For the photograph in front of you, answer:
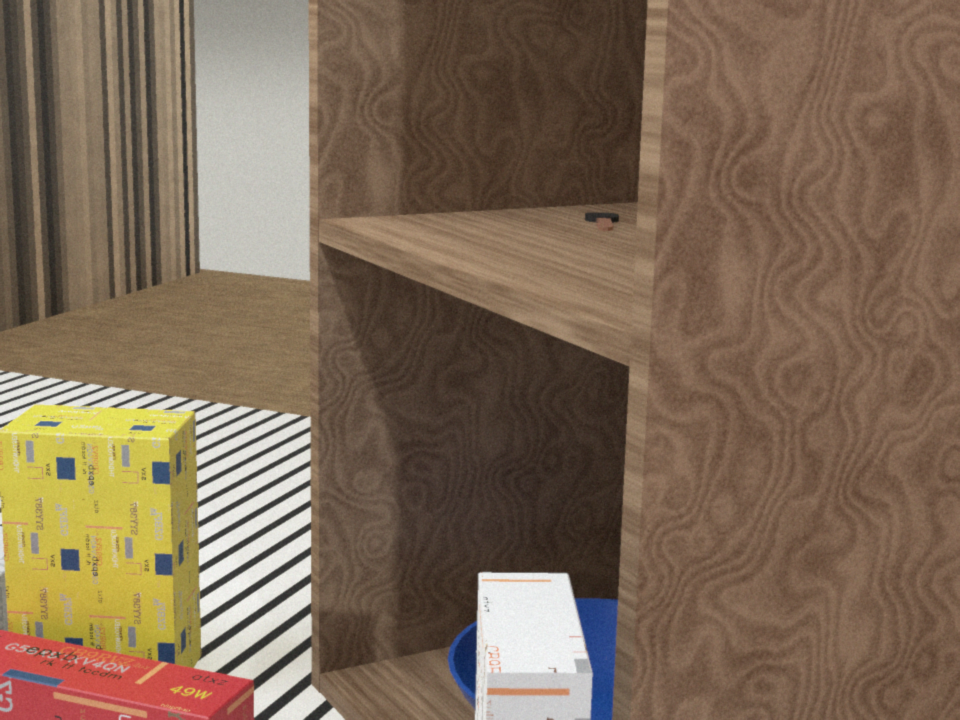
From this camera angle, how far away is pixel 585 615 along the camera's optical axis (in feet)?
2.873

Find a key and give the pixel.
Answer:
[602, 220]

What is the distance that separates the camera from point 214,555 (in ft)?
3.531

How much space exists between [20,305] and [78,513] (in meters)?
4.148

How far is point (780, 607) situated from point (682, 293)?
14.5 centimetres

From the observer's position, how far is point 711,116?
1.718 ft

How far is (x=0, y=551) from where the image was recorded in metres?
0.961

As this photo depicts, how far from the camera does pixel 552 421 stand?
905 mm

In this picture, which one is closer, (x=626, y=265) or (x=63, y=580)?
(x=626, y=265)

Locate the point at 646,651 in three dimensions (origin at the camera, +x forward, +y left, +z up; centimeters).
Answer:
(56.5, -6.4, -11.2)

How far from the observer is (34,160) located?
15.619ft

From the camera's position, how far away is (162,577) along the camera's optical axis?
2.754ft

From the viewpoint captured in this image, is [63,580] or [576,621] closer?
[576,621]

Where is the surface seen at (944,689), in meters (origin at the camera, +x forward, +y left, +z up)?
(0.654, -0.206, -0.146)

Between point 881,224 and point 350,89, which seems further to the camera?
point 350,89

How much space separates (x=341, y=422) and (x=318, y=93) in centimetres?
18.5

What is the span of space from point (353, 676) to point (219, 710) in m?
0.119

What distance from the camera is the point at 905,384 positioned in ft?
1.968
